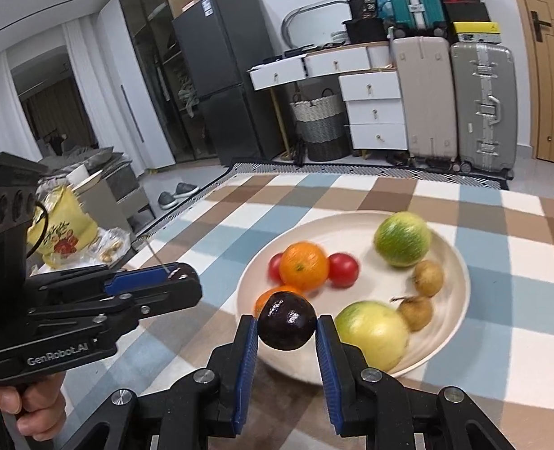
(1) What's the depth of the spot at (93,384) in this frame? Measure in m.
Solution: 0.261
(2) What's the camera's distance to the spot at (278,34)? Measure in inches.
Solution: 89.1
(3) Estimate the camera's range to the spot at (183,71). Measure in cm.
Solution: 273.2
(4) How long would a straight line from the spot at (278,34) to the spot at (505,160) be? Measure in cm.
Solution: 226.3
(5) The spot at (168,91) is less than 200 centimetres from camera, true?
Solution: No.
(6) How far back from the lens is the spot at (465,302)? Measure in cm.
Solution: 19.7
